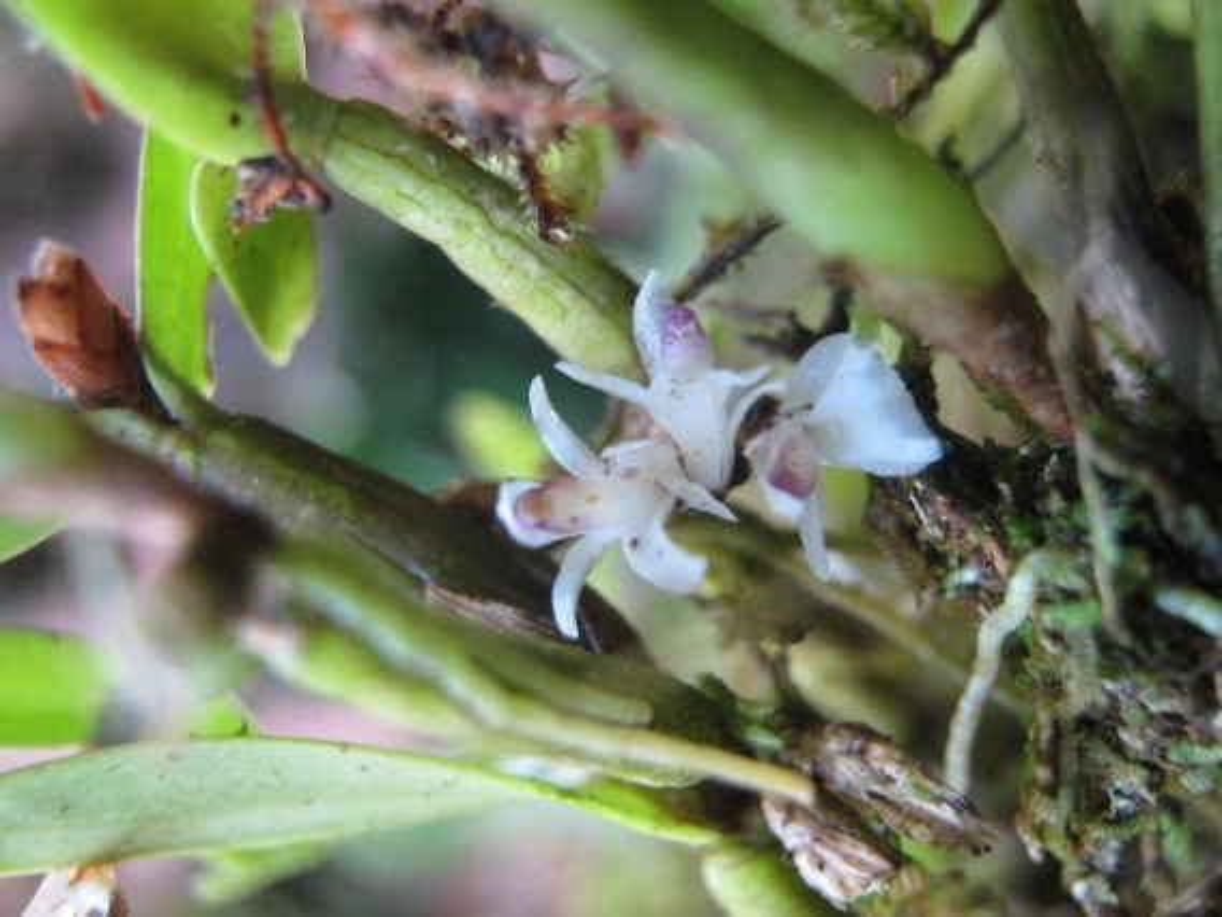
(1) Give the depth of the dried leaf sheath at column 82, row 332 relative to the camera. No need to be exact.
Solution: 3 inches
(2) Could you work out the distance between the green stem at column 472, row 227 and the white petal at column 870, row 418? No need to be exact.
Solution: 1 inch
